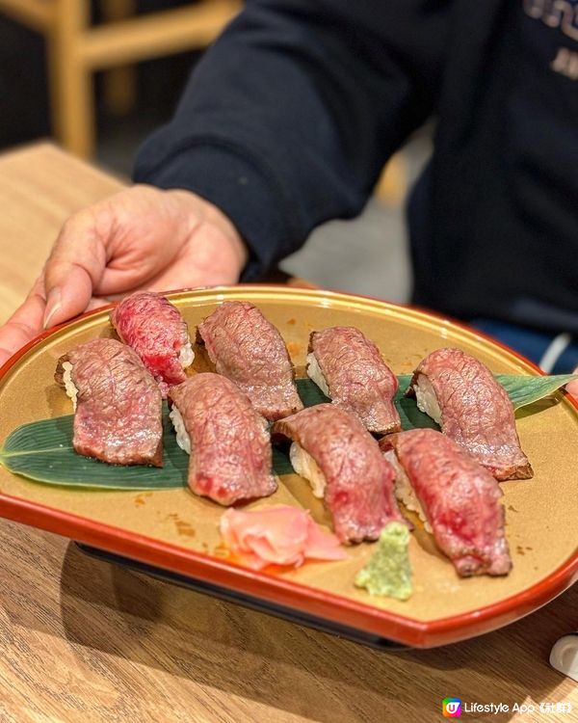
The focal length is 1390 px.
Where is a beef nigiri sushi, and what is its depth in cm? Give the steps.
Pixel: (451, 498)
Edges: (405, 433), (505, 574)
Apparent span = √((505 - 405)² + (574 - 433)²) = 173 px
Real span ≈ 7.0 cm
Depth = focal length × real span / apparent span = 1390 × 7.0 / 173 = 56.2 cm
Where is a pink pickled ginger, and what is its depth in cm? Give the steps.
Pixel: (276, 537)
Edges: (221, 529), (344, 550)
Apparent span = √((344 - 221)² + (550 - 529)²) = 125 px
Real span ≈ 4.9 cm
Depth = focal length × real span / apparent span = 1390 × 4.9 / 125 = 54.5 cm
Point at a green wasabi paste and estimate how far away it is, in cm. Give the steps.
Pixel: (388, 565)
Edges: (382, 594), (398, 522)
Apparent span = √((398 - 382)² + (594 - 522)²) = 74 px
Real span ≈ 2.8 cm
Depth = focal length × real span / apparent span = 1390 × 2.8 / 74 = 52.6 cm
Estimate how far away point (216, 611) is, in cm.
58.9
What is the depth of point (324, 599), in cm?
51.7
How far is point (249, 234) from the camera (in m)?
0.792
